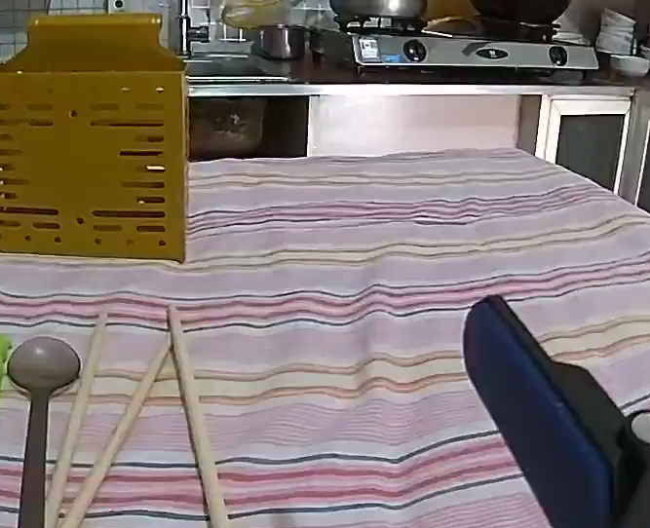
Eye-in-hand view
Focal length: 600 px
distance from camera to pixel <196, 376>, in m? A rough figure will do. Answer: 0.28
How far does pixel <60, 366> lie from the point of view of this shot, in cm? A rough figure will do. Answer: 27
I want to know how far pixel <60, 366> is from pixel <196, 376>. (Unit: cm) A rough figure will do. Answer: 7
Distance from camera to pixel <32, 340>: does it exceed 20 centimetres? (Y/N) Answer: Y
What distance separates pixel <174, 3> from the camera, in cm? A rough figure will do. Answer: 145
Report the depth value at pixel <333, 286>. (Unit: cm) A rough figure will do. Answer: 37
